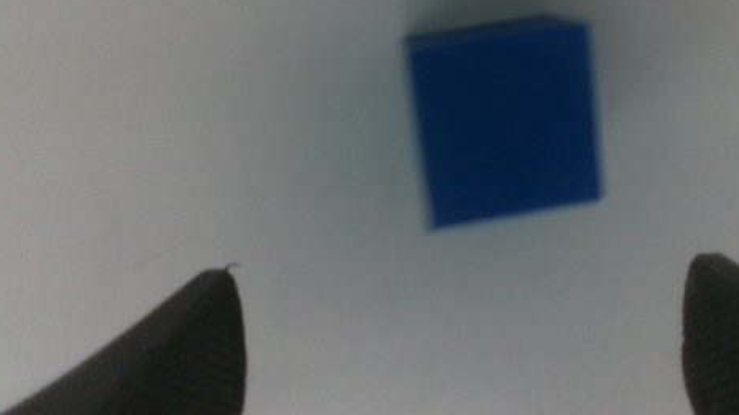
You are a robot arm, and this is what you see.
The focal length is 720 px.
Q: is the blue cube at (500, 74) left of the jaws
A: no
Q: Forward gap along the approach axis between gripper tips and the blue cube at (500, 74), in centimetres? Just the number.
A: 8.7
